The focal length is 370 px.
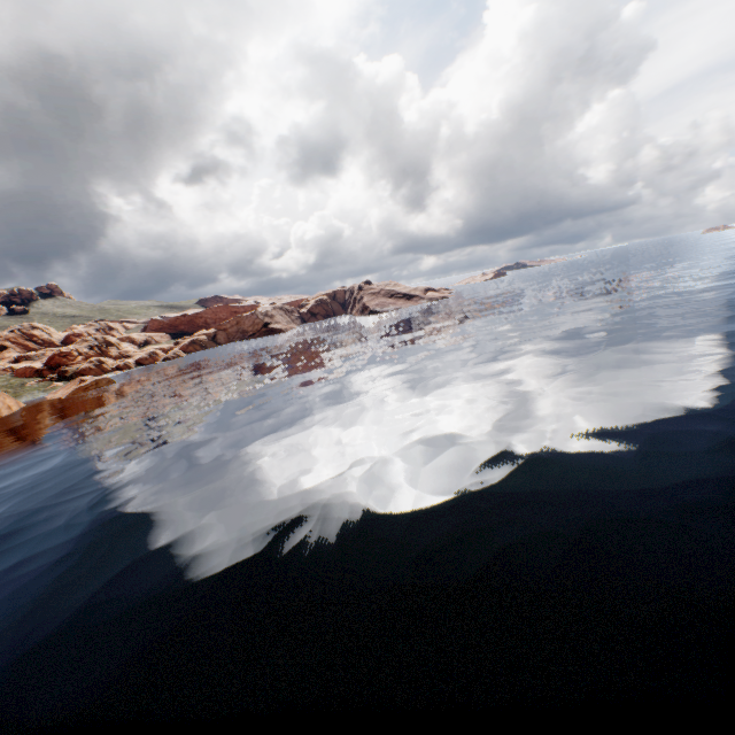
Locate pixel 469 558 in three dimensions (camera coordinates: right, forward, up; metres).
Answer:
(3.08, 11.15, -5.80)

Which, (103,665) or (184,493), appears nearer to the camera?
(103,665)

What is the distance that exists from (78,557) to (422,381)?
23.5 m

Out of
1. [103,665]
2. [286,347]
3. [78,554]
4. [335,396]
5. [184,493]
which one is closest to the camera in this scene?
[103,665]

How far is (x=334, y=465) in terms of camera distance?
740 inches

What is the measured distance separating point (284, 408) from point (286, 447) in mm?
8819

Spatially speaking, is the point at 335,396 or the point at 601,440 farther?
the point at 335,396

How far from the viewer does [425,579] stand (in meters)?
10.7

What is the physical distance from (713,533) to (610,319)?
35.3 meters

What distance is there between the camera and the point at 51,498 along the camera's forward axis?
21641 mm

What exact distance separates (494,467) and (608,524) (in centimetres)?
483

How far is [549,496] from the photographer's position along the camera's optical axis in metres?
13.2

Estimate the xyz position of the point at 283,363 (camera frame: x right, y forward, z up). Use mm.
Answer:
(-12360, 53812, 589)

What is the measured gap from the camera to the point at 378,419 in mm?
24016

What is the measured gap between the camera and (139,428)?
3334 centimetres

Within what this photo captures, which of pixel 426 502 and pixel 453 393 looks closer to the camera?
pixel 426 502

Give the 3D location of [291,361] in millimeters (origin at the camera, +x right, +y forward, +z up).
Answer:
(-11319, 54469, 936)

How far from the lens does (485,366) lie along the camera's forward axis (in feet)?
103

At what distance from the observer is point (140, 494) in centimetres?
1991

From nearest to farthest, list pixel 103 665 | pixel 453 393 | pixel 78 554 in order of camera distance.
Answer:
pixel 103 665 < pixel 78 554 < pixel 453 393

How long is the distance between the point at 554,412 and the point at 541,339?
19.5 m

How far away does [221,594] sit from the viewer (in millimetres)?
11703

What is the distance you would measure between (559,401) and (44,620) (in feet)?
80.3
